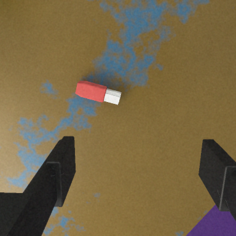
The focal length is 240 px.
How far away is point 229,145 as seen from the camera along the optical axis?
0.853ft

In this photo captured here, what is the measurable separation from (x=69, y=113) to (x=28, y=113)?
44mm

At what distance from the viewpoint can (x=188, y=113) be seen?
24.9 centimetres

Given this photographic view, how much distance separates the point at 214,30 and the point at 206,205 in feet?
0.638

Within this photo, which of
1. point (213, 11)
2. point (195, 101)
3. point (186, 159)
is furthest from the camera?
point (186, 159)

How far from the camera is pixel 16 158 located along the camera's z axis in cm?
27.1

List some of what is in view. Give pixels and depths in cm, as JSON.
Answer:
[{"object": "plug", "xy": [97, 92], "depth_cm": 23.1}]

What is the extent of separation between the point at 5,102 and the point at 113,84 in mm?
115

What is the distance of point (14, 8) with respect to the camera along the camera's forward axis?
0.221m

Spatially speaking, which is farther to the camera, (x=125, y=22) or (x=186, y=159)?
(x=186, y=159)

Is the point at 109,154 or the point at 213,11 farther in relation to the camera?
the point at 109,154

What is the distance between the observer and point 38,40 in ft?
0.753

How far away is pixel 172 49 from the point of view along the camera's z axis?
0.229 metres

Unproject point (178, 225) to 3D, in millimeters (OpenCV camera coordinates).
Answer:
(75, 133, 296)

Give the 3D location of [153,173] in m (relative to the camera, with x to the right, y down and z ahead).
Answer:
(0.040, 0.062, 0.273)

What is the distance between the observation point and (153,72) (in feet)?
0.776

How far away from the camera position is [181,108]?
247mm

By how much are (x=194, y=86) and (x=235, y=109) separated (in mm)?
50
